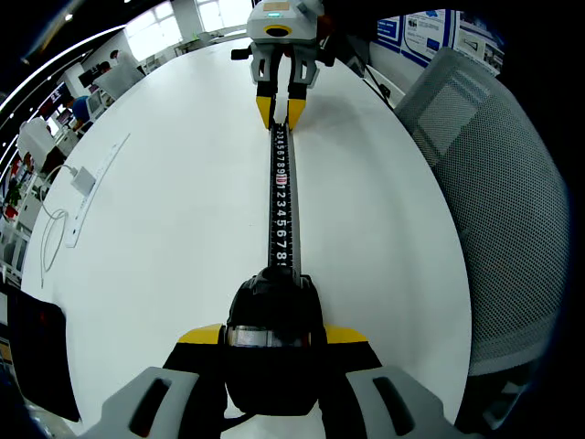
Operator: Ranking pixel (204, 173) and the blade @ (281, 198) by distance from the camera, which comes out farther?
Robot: pixel (204, 173)
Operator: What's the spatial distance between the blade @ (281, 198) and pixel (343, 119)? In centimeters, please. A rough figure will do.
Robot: 18 centimetres
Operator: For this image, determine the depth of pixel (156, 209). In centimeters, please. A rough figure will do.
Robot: 21 centimetres
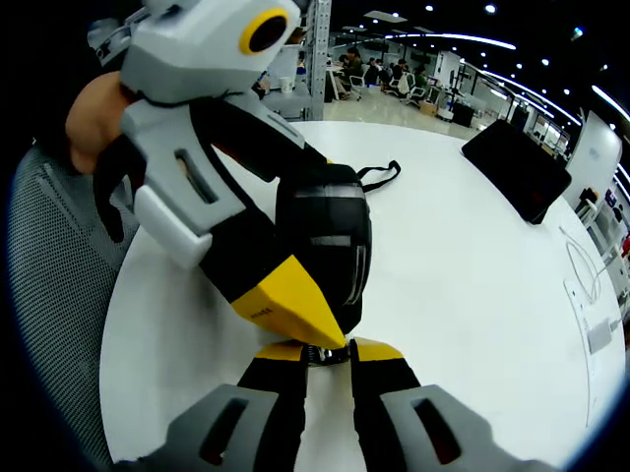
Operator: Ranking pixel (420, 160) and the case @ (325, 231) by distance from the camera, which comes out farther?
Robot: pixel (420, 160)
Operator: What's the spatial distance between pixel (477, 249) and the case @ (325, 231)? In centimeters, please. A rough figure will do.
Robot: 19 centimetres
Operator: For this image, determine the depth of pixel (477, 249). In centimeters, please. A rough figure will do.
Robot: 18 centimetres
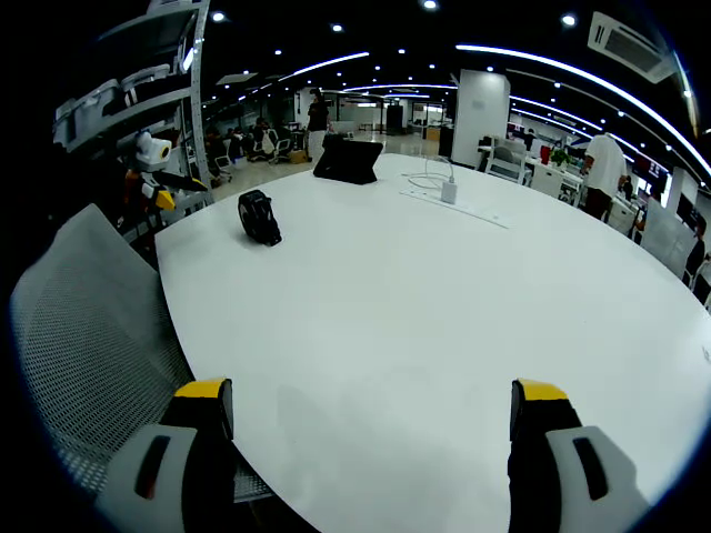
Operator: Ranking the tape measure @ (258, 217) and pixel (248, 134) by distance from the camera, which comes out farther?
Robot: pixel (248, 134)
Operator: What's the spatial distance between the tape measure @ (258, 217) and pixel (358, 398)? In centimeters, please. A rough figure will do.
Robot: 32 centimetres
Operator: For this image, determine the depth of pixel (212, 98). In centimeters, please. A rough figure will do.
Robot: 399 centimetres
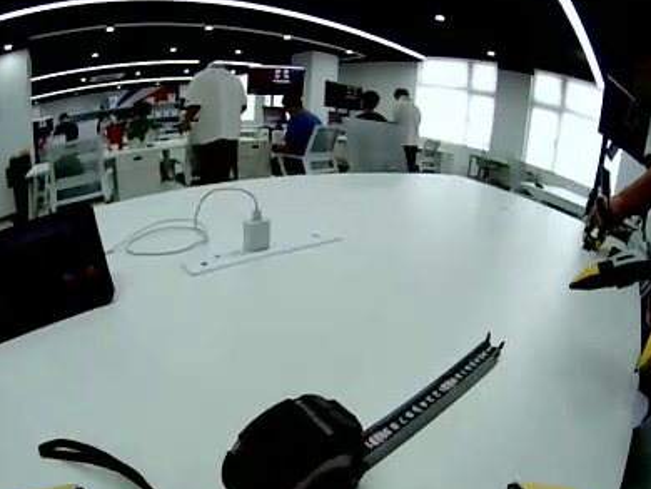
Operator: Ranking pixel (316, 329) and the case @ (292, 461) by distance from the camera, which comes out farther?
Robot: pixel (316, 329)
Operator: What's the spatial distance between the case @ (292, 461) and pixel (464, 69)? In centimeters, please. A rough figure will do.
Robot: 666 centimetres
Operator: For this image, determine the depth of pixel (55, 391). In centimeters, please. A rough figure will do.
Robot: 25 centimetres
